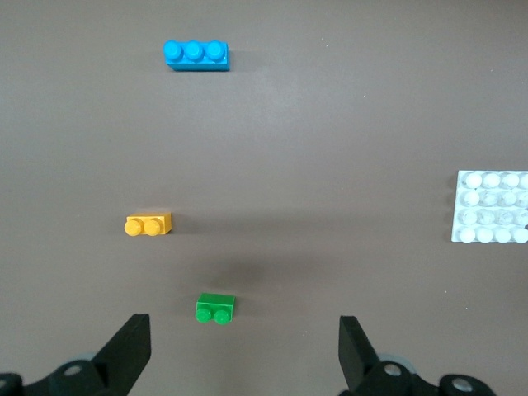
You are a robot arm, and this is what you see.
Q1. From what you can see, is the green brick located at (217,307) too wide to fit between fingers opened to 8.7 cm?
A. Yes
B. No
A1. B

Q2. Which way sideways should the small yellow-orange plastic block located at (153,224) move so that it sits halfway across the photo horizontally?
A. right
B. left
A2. A

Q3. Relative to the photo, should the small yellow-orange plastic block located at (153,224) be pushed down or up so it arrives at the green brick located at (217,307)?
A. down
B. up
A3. A

